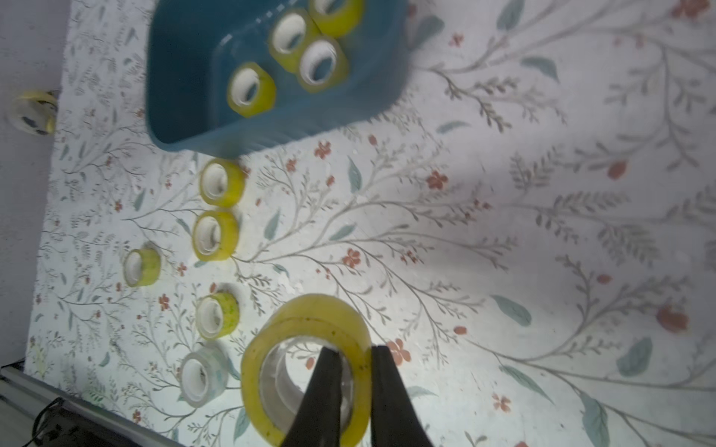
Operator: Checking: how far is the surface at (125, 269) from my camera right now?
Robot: 307mm
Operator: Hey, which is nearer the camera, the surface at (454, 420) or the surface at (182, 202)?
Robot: the surface at (454, 420)
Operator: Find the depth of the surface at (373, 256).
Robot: 203mm
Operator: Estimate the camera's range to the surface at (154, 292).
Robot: 309mm
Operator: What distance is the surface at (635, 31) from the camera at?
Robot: 152mm
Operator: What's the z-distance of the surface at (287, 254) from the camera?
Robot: 237mm
